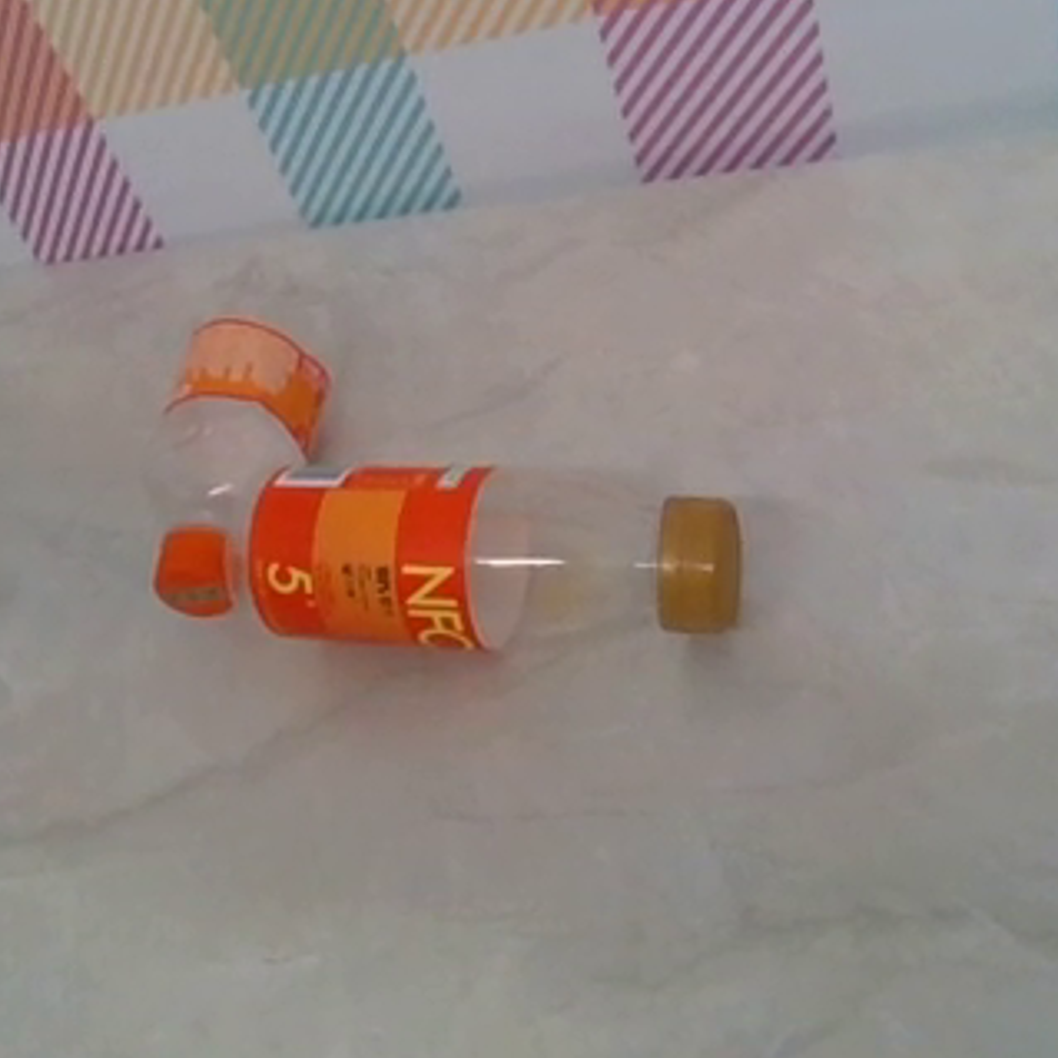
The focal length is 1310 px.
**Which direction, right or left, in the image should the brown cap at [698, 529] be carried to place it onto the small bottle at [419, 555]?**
left

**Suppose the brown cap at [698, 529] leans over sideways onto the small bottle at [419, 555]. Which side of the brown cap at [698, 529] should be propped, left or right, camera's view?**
left

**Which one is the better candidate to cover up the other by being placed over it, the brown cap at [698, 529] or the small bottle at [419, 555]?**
the small bottle

